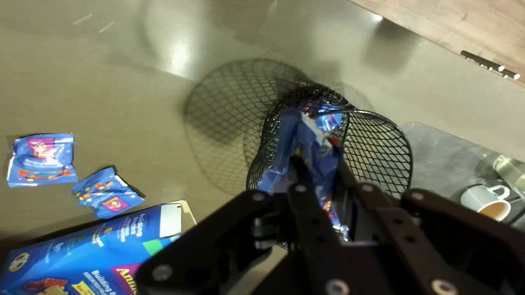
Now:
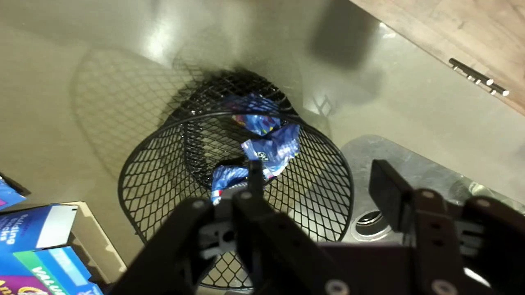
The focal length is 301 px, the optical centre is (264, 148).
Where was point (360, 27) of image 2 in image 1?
[401, 40]
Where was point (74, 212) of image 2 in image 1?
[179, 208]
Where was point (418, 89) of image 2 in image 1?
[448, 81]
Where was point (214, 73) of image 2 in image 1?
[290, 86]
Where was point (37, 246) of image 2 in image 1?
[160, 235]
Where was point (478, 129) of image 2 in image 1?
[499, 108]
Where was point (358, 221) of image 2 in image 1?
hidden
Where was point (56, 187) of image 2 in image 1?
[164, 190]
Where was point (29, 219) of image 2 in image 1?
[148, 216]
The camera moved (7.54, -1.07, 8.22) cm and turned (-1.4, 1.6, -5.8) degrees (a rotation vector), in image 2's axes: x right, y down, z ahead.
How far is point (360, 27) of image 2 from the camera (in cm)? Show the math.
In image 1: (401, 40)
Lens distortion: small
With the camera's turn undone = (401, 40) rotated by (1.4, -1.6, 5.8) degrees = (403, 47)
Disparity in x = 403 - 360 = 43 px
Pixels from centre = 403 - 264 = 139 px
Depth = (focal length · move right - pixels from centre · move ahead) / disparity = (301 · 7.54 - 139 · 8.22) / 43 = (2269.54 - 1142.58) / 43 = 1126.96 / 43 = 26.2 cm
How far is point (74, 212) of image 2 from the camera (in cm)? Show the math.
In image 1: (179, 208)
Lens distortion: small
With the camera's turn undone = (179, 208) rotated by (1.4, -1.6, 5.8) degrees = (165, 192)
Disparity in x = 165 - 74 = 91 px
Pixels from centre = 165 - 264 = -99 px
Depth = (focal length · move right - pixels from centre · move ahead) / disparity = (301 · 7.54 - (-99) · 8.22) / 91 = (2269.54 - (-813.78)) / 91 = 3083.32 / 91 = 33.9 cm
